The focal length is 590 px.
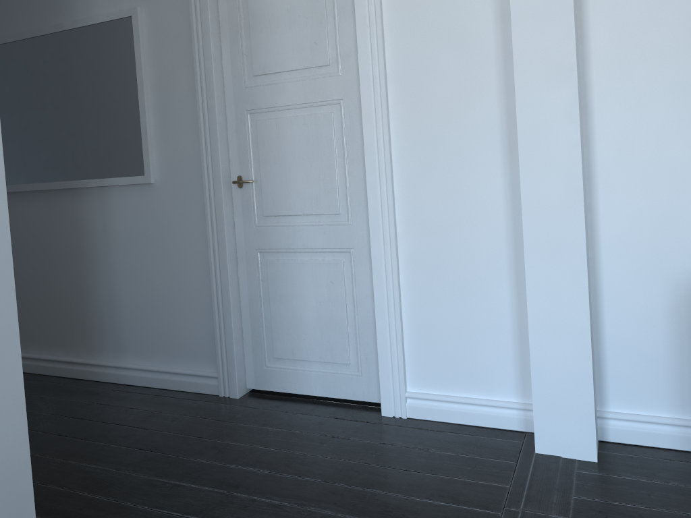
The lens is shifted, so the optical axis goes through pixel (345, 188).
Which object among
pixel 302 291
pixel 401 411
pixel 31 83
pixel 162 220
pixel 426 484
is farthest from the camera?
pixel 31 83

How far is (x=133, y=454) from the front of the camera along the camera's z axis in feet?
8.33

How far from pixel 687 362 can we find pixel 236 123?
2.27m

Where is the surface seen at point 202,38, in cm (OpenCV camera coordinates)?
(-73, -76, 304)

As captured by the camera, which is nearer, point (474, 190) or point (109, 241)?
point (474, 190)

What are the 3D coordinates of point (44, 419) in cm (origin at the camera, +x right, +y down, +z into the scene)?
(-151, 116, 299)

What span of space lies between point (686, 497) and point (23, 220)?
3.68 m

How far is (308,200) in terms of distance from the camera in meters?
2.94

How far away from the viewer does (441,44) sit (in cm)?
257

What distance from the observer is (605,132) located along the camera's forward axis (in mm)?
2328

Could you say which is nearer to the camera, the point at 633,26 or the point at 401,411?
the point at 633,26

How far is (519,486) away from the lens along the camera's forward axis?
2099mm

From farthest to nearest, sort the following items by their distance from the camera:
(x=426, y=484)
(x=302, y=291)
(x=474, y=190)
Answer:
1. (x=302, y=291)
2. (x=474, y=190)
3. (x=426, y=484)

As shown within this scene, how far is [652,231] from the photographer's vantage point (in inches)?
89.8

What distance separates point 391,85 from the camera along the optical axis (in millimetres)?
2673

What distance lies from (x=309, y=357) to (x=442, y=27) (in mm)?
1715

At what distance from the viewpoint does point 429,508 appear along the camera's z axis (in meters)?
2.01

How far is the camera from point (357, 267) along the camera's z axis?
2855mm

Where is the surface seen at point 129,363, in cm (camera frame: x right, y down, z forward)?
(-124, 101, 342)

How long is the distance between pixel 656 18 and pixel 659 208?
0.72 m

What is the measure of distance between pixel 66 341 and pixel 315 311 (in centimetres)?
171

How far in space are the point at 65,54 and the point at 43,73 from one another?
0.21 metres

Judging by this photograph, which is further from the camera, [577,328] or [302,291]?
[302,291]
